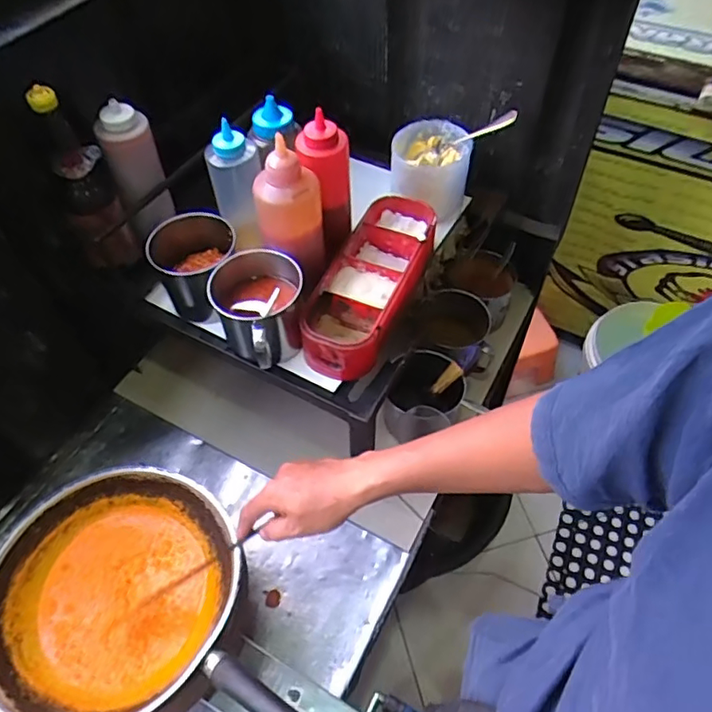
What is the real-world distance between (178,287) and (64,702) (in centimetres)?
51.9

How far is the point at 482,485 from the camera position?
478 millimetres

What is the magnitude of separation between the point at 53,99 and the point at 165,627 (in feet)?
2.112

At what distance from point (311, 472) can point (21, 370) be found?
1.865 ft

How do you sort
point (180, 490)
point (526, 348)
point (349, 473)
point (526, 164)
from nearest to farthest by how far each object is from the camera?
point (349, 473)
point (180, 490)
point (526, 164)
point (526, 348)

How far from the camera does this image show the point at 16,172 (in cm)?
74.1

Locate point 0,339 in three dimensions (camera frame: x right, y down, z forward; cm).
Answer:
(-49.8, -2.3, 77.9)

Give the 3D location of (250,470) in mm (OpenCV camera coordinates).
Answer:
(-179, 194, 943)

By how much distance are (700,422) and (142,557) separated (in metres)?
0.684

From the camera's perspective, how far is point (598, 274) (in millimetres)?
1599

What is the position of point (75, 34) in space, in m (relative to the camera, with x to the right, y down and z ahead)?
(-0.352, -0.403, 0.697)

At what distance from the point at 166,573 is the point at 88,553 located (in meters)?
0.109

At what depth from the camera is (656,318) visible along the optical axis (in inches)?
54.43

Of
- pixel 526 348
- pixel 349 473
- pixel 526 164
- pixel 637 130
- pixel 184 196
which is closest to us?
pixel 349 473

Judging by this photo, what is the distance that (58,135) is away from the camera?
0.670 meters

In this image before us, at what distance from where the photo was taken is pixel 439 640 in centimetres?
138.5

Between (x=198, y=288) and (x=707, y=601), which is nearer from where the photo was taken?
(x=707, y=601)

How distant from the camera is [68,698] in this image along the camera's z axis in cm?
62.5

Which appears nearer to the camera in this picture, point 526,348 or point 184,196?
point 184,196

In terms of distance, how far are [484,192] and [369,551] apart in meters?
0.667

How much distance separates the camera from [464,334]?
1058 mm

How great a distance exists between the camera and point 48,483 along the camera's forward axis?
3.079 feet

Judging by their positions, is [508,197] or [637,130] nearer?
[508,197]
